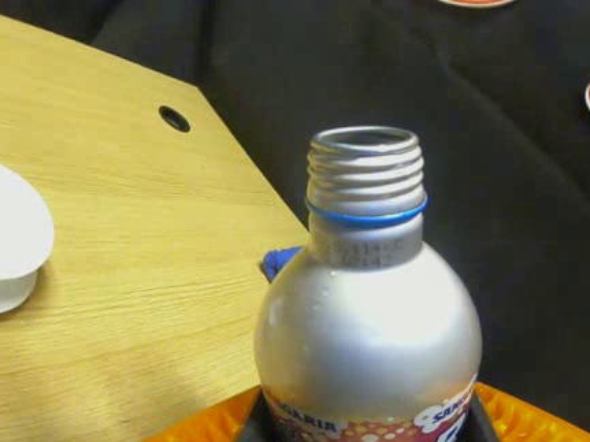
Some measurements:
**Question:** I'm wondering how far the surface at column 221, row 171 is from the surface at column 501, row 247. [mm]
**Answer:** 410 mm

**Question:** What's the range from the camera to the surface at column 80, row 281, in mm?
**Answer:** 312 mm

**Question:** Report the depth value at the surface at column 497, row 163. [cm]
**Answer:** 47.7 cm

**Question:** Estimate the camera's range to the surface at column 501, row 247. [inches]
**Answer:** 18.8 in

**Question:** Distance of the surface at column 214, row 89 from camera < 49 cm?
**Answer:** no

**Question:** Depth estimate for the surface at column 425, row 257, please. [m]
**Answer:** 0.103 m

